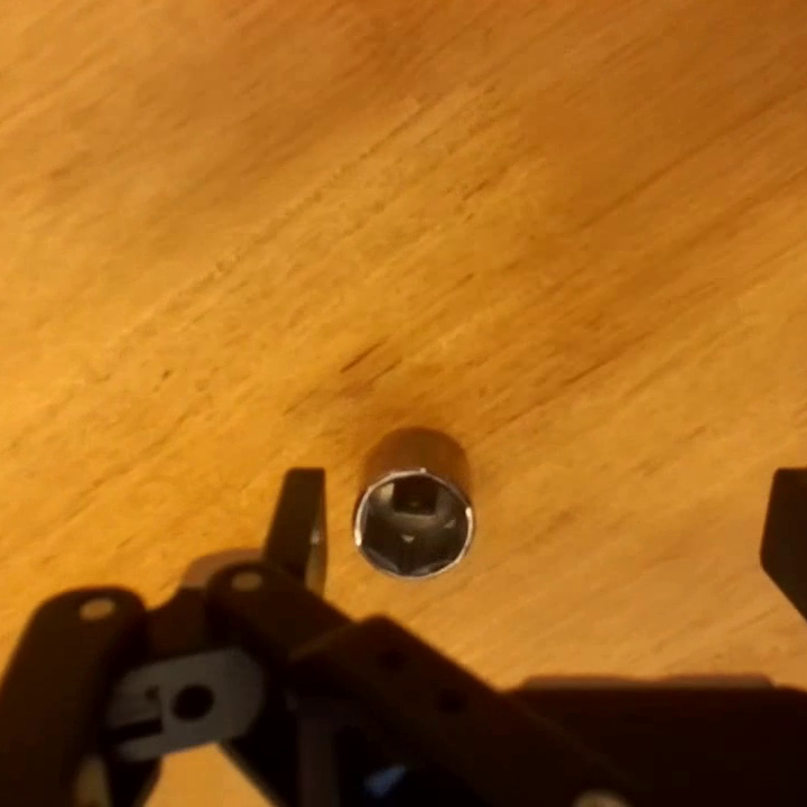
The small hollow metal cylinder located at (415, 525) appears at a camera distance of 19 cm.
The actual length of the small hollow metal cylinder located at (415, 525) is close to 4 cm.
